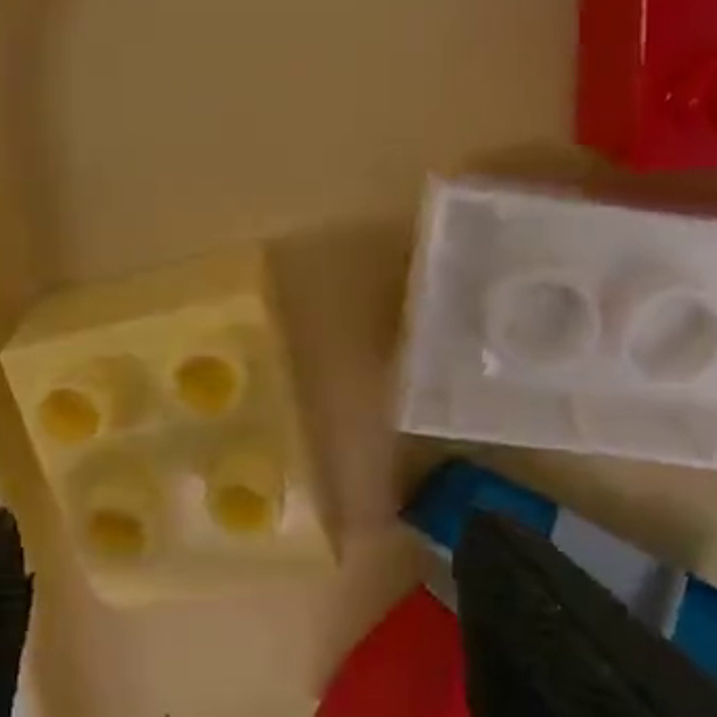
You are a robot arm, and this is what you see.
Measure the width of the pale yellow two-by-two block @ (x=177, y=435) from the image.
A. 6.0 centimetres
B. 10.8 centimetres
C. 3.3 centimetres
C
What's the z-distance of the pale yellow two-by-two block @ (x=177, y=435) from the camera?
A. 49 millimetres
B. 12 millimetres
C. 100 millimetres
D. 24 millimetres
C
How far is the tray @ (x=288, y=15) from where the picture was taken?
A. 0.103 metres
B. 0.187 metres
A
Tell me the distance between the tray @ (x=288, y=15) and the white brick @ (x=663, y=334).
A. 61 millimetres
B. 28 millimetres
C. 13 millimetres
A
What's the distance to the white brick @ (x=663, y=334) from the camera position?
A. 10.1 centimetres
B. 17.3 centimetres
A
